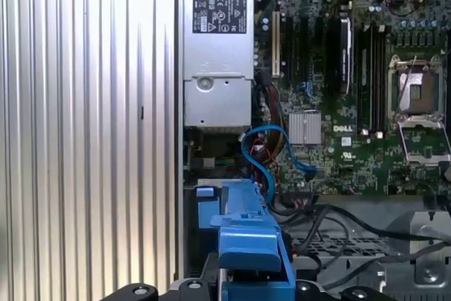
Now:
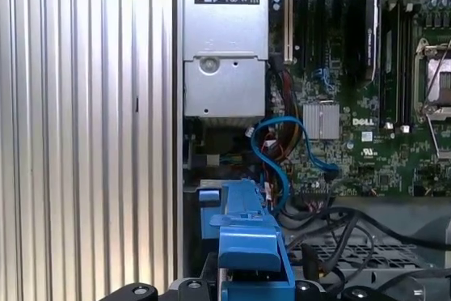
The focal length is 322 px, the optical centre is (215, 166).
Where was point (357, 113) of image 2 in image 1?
[337, 121]
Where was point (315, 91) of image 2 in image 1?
[300, 101]
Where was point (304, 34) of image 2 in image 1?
[290, 51]
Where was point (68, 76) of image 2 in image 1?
[81, 87]
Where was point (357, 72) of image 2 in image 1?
[335, 86]
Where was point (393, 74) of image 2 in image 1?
[367, 86]
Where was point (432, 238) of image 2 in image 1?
[401, 230]
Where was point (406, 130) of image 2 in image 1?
[380, 136]
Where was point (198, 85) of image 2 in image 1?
[195, 100]
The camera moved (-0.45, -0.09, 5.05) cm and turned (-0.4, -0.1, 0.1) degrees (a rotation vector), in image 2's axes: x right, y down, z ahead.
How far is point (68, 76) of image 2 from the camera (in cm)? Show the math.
In image 1: (81, 87)
Lens distortion: small
Without the rotation = (81, 87) rotated by (0.4, 0.1, -0.1) degrees = (81, 85)
Shift in x = 81 - 68 = 13 px
Pixels from centre = 81 - 215 = -134 px
Depth = (focal length × move right - pixels from centre × move ahead) / shift = (322 × (-0.45) - (-134) × 5.05) / 13 = (-144.9 - (-676.7)) / 13 = 531.8 / 13 = 40.9 cm
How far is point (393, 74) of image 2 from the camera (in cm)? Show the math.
In image 1: (367, 86)
Lens distortion: small
Without the rotation = (367, 86) rotated by (0.4, 0.1, -0.1) degrees = (368, 83)
Shift in x = 368 - 393 = -25 px
Pixels from centre = 368 - 215 = 153 px
Depth = (focal length × move right - pixels from centre × move ahead) / shift = (322 × (-0.45) - 153 × 5.05) / (-25) = (-144.9 - 772.65) / (-25) = -917.55 / (-25) = 36.7 cm
